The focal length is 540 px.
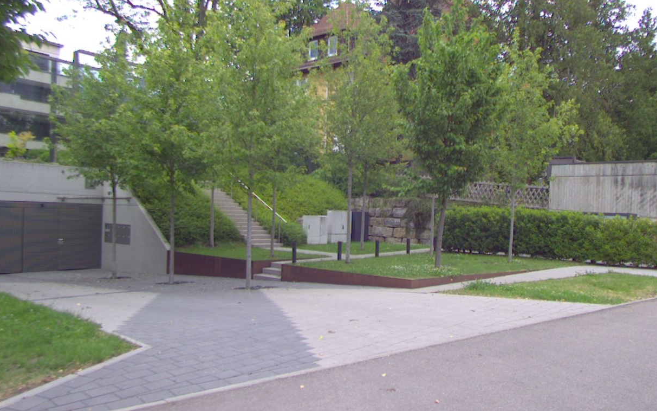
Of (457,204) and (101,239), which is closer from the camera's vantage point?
(101,239)

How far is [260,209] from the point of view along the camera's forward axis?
74.5 feet

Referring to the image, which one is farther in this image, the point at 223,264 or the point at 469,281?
the point at 223,264

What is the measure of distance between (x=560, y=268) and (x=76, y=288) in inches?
495

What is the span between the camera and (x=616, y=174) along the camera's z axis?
20179 mm

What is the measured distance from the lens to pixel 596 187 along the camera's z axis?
67.6ft

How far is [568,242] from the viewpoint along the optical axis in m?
17.4

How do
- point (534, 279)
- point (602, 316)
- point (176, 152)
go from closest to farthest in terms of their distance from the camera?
point (602, 316), point (534, 279), point (176, 152)

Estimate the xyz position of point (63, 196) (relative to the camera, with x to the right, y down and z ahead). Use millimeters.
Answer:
(-9557, -321, 19525)

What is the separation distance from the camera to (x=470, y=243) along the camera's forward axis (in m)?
19.6

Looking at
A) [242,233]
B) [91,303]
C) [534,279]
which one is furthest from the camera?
[242,233]

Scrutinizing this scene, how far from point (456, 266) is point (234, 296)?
6201mm

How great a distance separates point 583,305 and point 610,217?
974cm

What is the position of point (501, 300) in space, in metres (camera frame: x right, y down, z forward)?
(2.87, 1.52, 8.86)

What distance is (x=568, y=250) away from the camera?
17.4 meters

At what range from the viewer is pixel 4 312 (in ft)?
20.9

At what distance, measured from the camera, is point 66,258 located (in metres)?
19.7

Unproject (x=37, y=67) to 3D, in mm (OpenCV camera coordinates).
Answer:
(-2930, -1334, 5488)

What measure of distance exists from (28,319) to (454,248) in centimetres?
1637

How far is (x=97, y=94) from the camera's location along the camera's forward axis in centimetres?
1575

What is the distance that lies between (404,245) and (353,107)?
7719mm

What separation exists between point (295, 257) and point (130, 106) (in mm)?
6125

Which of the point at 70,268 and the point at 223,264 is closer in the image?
the point at 223,264
